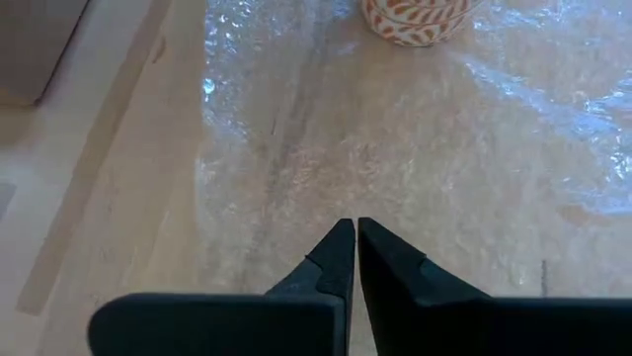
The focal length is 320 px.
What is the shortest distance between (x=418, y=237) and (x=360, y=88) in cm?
8.0

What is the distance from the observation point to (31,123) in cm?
16.8

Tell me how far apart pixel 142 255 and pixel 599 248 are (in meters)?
0.203

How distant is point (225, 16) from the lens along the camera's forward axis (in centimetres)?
18.3

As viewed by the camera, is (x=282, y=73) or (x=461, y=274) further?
(x=282, y=73)

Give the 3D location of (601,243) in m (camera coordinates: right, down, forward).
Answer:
(0.123, 0.027, 0.138)

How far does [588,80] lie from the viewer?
16.0 cm

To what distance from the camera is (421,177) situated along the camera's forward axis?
15.0cm

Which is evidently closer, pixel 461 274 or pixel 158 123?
pixel 461 274

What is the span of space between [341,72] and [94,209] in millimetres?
140

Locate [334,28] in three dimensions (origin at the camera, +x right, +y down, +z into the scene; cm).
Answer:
(0.9, -8.5, 17.7)

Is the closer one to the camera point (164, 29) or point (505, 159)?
point (505, 159)

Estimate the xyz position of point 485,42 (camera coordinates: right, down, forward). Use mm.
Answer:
(89, -75, 170)

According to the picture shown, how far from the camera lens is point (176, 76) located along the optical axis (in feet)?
0.567

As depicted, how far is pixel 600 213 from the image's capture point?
0.464ft

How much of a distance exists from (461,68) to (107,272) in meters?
0.199

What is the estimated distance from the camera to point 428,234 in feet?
0.468

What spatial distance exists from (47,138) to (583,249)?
263mm

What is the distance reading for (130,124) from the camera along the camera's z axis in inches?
6.52

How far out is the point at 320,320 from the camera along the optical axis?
0.041 meters

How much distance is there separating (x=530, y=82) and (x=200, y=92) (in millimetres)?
171
